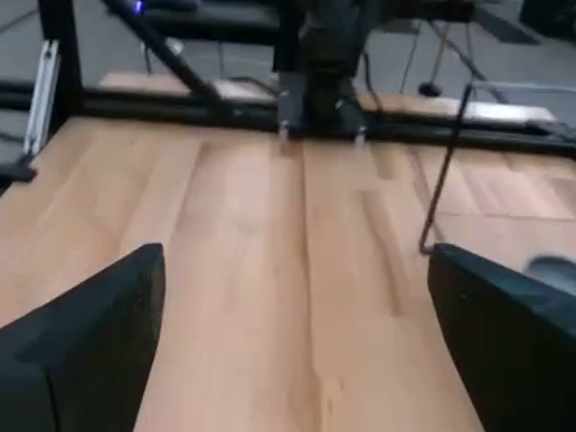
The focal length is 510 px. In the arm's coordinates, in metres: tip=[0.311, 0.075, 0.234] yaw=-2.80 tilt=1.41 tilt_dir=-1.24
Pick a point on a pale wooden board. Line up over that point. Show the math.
Pale wooden board: pixel (303, 365)
Spot straight below the gripper: below the picture
Offset right in the picture: about 0.044 m
Offset up in the picture: about 0.178 m
Picture right, in the arm's axes = (cos(yaw), sin(yaw)) = (cos(-2.80), sin(-2.80)) = (-0.942, -0.335)
Picture up, in the arm's axes = (-sin(yaw), cos(yaw)) = (0.335, -0.942)
Move = offset right * picture right + offset up * picture up = 0.044 * (-0.942, -0.335) + 0.178 * (0.335, -0.942) = (0.018, -0.182) m
Goal = tip + move = (0.311, 0.075) + (0.018, -0.182) = (0.329, -0.107) m
Length of the move = sqrt(0.018^2 + (-0.182)^2) = 0.183 m
Already lined up (within 0.02 m)? 0.183 >= 0.02, so no
